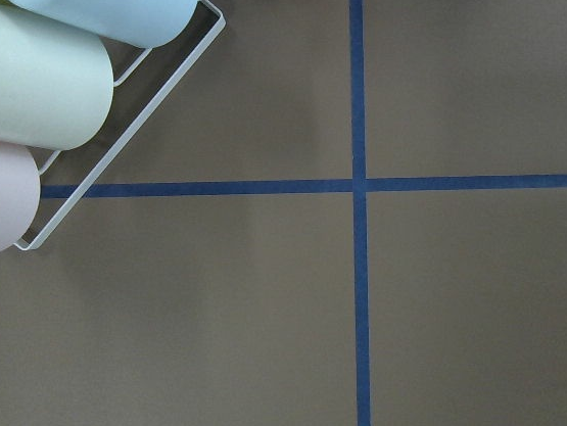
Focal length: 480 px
Input: Could you estimate how far the rack @ 141,119 is from the camera? No need to be exact.
Output: 355 mm
Input: What's the camera depth reading for the surface at 355,399? No need to be exact.
Output: 356 mm
Input: distance camera the surface at 84,250
No need to be exact.
Output: 360 mm
Input: Taking 840 mm as the threshold, is the surface at 457,167 beyond it from the camera?
Output: No
Input: Tell me the distance from the viewpoint to the surface at 76,0. No need to be exact.
Output: 223 mm
Input: Please tell me the depth of the surface at 309,107 as seen from the camera. No need to be exact.
Output: 354 mm
Input: depth from camera for the surface at 126,366
No need to be exact.
Output: 361 mm
